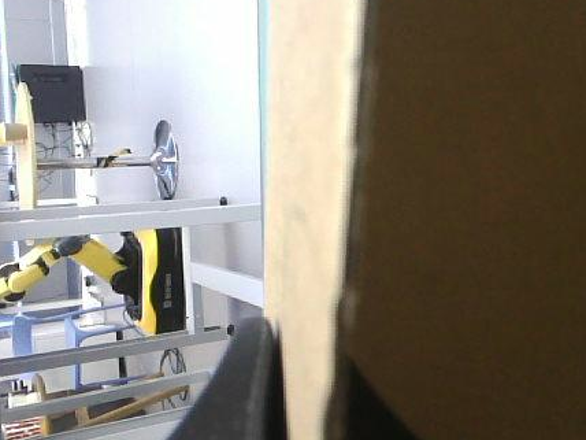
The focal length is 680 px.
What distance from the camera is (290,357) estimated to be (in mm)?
104

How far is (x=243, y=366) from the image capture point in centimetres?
9.8

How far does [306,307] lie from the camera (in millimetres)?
91

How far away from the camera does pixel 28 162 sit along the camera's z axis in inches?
66.48

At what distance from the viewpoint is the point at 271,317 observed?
4.61 inches

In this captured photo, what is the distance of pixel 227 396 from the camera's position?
9.0cm

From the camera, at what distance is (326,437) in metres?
0.080

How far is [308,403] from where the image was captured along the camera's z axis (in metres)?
0.088

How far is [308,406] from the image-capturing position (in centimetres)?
8.8
